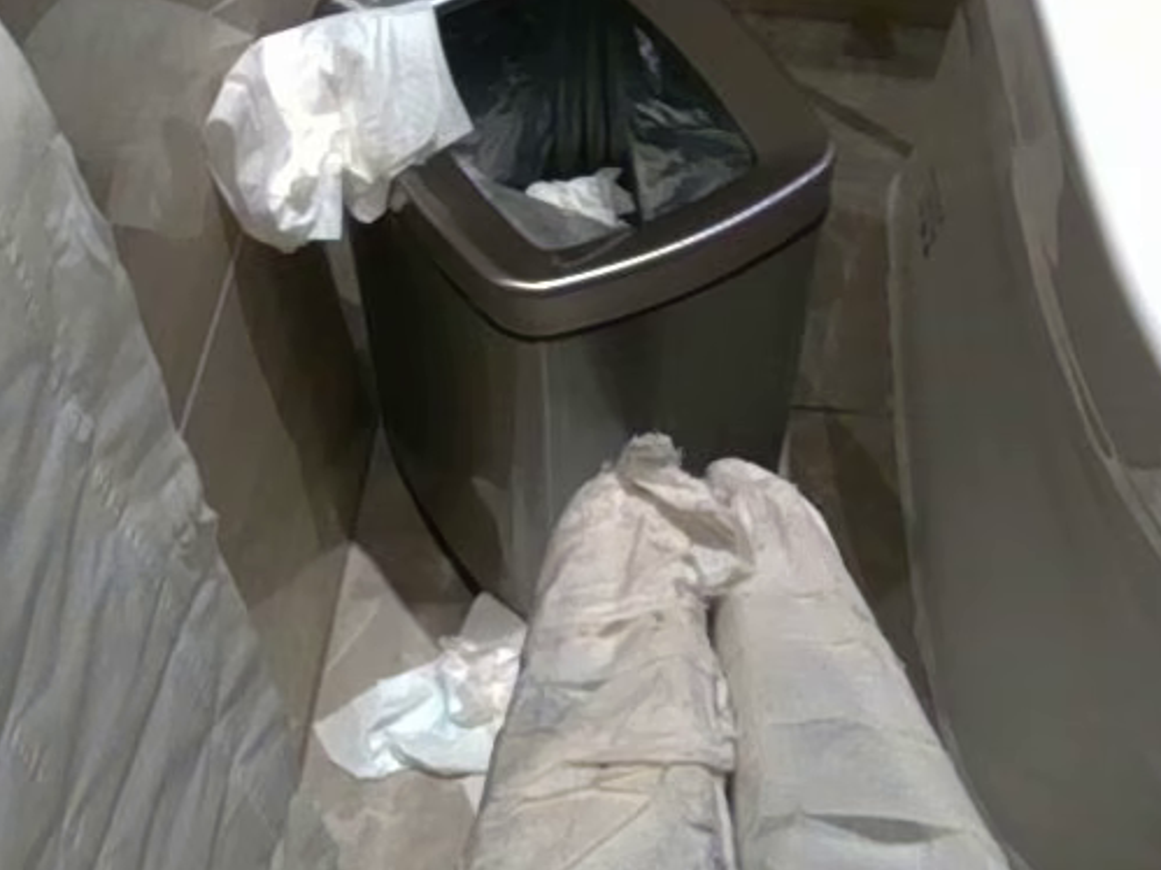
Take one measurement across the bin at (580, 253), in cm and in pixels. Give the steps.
True size ≈ 22.9 cm
Edges: (360, 294), (827, 208)
Size in the image = √((827 − 360)² + (294 − 208)²) = 475 px
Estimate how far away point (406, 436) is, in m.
0.822
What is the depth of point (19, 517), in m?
0.266
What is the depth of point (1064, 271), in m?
0.500
